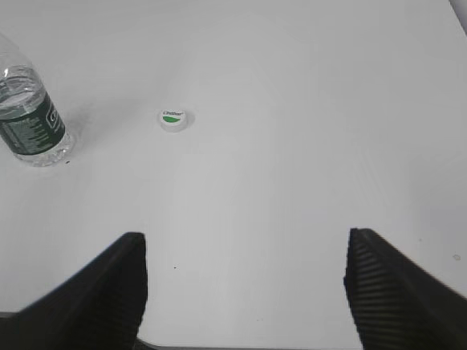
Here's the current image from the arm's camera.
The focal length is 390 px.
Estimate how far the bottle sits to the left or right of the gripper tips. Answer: The left-right offset of the bottle with respect to the end effector is 19.8cm left.
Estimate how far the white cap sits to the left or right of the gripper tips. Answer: The left-right offset of the white cap with respect to the end effector is 8.0cm left.
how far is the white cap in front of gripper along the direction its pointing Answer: Measured along the approach axis, the fingertips are short of the white cap by 33.8cm.
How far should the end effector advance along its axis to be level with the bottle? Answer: Along the tool axis, the bottle sits beyond the tool tip by 26.2cm.
